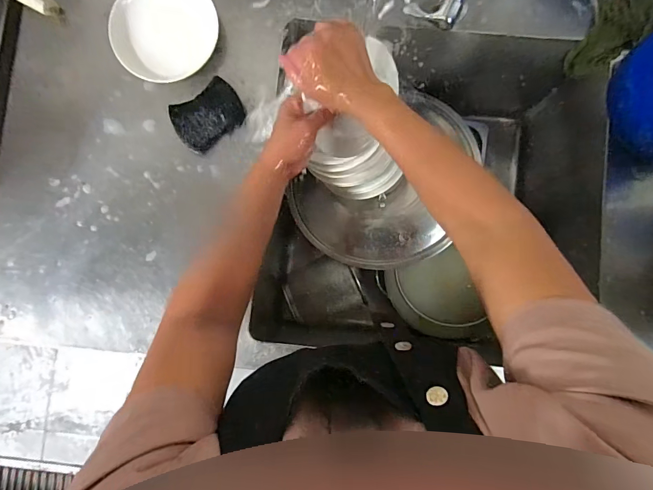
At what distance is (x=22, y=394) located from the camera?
4.447 ft

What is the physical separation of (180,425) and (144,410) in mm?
30

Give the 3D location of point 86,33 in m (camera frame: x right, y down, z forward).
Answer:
(-0.345, -0.304, 0.553)

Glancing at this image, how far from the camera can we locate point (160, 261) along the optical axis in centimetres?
51.8

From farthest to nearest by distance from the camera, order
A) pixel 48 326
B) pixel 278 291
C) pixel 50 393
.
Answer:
1. pixel 50 393
2. pixel 278 291
3. pixel 48 326

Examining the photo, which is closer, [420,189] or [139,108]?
[420,189]

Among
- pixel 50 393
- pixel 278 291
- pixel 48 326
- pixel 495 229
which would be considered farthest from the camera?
pixel 50 393

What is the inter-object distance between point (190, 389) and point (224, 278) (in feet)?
0.40

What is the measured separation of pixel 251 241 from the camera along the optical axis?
1.376ft

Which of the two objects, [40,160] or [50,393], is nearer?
[40,160]

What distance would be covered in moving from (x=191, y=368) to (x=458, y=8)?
536mm

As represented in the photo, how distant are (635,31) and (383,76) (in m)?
0.34

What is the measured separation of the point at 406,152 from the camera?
0.39 meters

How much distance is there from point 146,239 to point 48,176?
0.558 ft

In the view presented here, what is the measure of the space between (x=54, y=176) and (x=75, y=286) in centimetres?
15.7

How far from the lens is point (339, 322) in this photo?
673mm

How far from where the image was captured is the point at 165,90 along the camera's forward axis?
21.11 inches

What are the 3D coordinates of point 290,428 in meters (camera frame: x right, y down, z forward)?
(-0.024, 0.124, 0.259)

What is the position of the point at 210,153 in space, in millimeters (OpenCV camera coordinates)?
(-160, -127, 531)

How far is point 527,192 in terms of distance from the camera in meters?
0.72

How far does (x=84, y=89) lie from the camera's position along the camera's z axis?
54.5cm

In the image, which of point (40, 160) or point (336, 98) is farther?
point (40, 160)

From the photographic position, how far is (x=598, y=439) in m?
0.18
